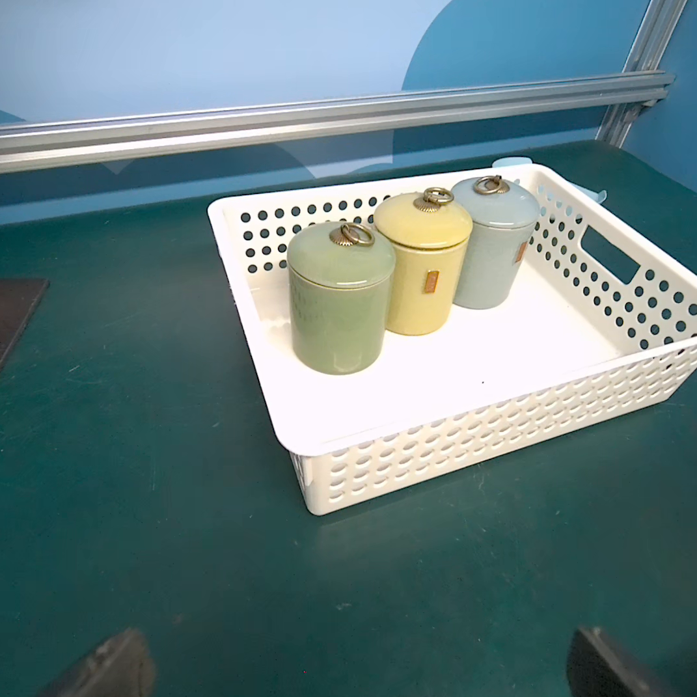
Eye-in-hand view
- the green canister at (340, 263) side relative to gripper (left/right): Left
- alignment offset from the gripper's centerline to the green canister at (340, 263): Left by 1.4 cm, up by 2.5 cm
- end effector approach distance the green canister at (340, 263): 23.9 cm
